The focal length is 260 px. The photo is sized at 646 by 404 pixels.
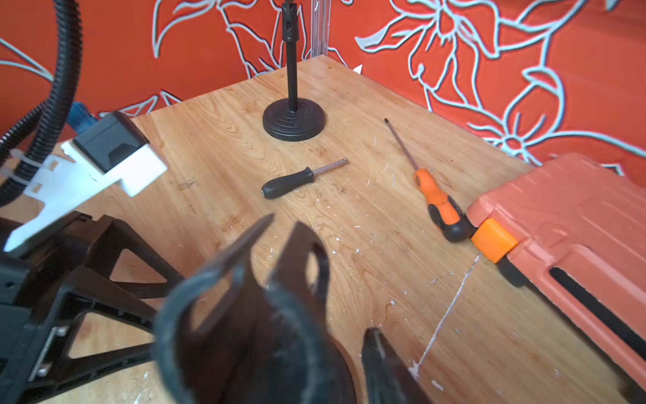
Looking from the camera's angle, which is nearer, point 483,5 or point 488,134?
point 483,5

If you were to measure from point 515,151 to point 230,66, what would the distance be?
606 millimetres

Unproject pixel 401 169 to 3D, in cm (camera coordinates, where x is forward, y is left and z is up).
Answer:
(40.8, -12.1, 4.7)

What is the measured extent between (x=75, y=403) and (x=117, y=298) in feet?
0.466

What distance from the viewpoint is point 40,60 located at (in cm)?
37.8

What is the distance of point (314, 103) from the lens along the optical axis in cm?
49.1

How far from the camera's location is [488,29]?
420 millimetres

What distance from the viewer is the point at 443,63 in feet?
1.617

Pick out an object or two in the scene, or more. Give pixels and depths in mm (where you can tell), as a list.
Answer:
- black-handled driver (290, 183): 358 mm
- clip (236, 331)

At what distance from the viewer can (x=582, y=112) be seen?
0.383 meters

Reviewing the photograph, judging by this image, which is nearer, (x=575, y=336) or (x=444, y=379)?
(x=444, y=379)

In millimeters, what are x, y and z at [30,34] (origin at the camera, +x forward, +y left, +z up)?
(357, 444, 238)

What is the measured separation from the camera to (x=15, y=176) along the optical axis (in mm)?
143

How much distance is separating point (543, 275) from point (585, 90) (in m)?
0.280

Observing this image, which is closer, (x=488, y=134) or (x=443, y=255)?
(x=443, y=255)

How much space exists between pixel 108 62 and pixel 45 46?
0.080 m

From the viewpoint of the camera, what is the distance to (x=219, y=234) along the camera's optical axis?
1.040 ft

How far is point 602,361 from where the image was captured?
0.836 ft
